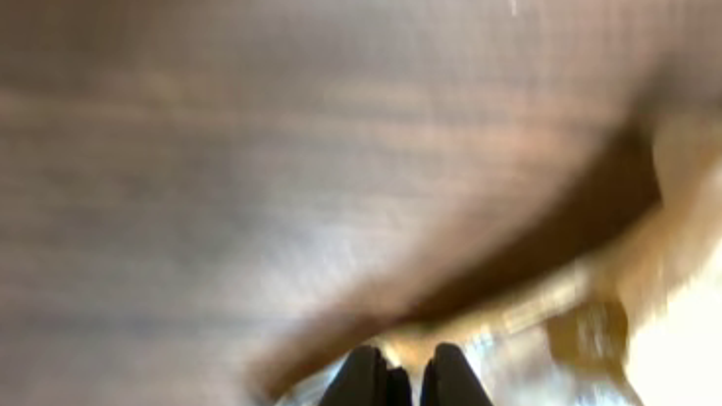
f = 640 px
Please report the distance between the lens and the spot at pixel (462, 116). (in mm) Answer in JSON.
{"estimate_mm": 174}
How far into the scene is the spot at pixel (32, 73), counting from the camera? (in mm) Answer in JSON.
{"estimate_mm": 154}
Which one is less deep in the scene, the spot at pixel (332, 222) or the spot at pixel (383, 6)? Answer in JSON.
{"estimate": "spot at pixel (383, 6)"}
Estimate the camera's range to the spot at pixel (509, 118). (in mm) Answer in JSON.
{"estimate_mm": 176}
What's the depth of the spot at pixel (120, 14) in this frame? (in mm) Answer in JSON.
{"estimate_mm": 150}
depth from camera for the spot at pixel (585, 110)
(in mm) Answer in JSON.
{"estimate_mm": 177}
If you measured straight from the spot at pixel (120, 14) to the spot at pixel (585, 110) with a ruler, what would you get? (in mm) Answer in JSON.
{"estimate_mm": 125}
